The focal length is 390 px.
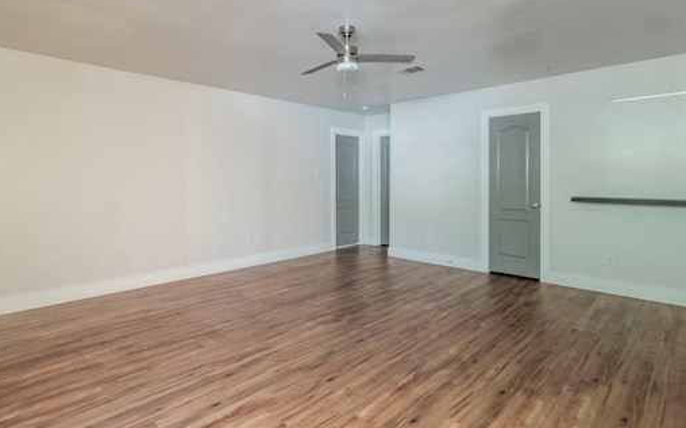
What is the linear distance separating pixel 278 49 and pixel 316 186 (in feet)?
11.6

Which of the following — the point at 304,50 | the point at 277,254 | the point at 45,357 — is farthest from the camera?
the point at 277,254

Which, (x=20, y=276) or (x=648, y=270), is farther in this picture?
(x=648, y=270)

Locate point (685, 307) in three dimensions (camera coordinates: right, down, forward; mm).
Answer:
(3661, 1002, 4423)

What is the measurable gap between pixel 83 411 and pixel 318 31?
327cm

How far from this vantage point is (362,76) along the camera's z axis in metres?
4.96

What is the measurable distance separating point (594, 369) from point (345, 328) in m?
1.92

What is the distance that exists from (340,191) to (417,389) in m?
5.45

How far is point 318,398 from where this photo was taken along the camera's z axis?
2.43 meters

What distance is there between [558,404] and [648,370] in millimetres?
1018

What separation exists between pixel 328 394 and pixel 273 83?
4116mm

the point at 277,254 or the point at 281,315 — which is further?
the point at 277,254

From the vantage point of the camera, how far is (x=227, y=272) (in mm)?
5732

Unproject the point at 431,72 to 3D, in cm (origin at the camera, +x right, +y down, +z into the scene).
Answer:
(107, -173, 482)

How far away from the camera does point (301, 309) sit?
411cm

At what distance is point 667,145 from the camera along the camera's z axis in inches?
178

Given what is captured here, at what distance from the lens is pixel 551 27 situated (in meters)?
3.52

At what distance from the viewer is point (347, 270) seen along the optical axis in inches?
232

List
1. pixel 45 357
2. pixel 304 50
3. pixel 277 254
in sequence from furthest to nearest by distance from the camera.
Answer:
1. pixel 277 254
2. pixel 304 50
3. pixel 45 357

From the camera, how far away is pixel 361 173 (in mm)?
8135

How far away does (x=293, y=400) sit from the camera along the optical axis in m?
2.41

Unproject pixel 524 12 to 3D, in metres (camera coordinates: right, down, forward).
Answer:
(1.43, -1.60, 3.18)

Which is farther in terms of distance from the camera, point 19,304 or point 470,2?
point 19,304
